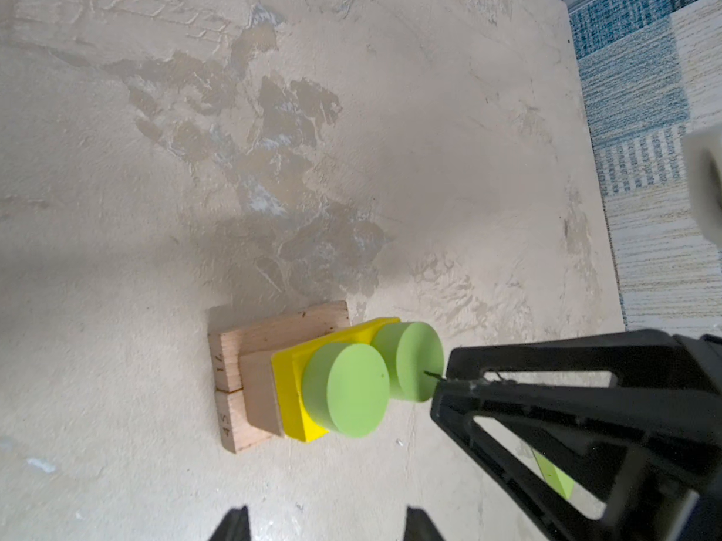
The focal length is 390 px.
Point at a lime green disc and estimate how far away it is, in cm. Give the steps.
Pixel: (344, 375)
Edges: (301, 388), (389, 391)
Apparent size = sqrt((389 - 301)^2 + (391 - 388)^2) = 88 px
True size ≈ 3.3 cm
Depth = focal length * true size / apparent size = 390 * 3.3 / 88 = 14.6 cm
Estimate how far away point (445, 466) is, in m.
0.278
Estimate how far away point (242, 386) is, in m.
0.176
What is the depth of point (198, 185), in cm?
19.0
